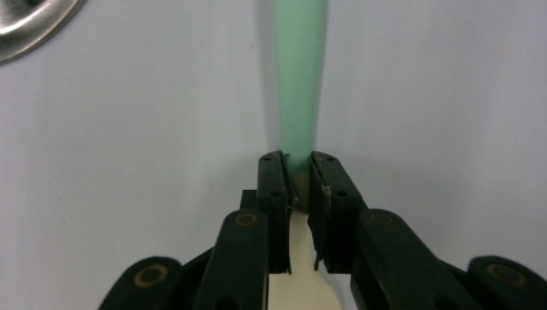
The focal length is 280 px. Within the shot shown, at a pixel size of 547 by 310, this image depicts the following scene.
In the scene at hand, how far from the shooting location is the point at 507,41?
0.348 feet

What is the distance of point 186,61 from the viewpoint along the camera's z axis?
0.111 metres

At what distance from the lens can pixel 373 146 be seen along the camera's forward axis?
112mm

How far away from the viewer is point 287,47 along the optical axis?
3.51 inches

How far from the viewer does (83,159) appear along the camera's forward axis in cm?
11.6

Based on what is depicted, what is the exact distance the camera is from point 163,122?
113 mm

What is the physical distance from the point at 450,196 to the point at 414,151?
0.024 m

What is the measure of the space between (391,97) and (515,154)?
5.5 cm

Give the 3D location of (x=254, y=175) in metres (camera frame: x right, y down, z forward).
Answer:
(-0.008, 0.008, 0.114)

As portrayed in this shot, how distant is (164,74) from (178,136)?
0.083ft

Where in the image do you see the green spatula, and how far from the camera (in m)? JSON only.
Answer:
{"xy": [297, 78], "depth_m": 0.091}

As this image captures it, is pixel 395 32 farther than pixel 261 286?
Yes

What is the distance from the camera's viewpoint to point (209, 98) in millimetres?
112

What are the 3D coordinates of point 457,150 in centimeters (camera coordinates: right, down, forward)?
(7.3, -0.2, 11.1)

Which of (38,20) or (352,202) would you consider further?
(38,20)

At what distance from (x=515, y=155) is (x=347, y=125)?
68 millimetres

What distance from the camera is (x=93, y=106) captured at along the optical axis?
0.114 metres
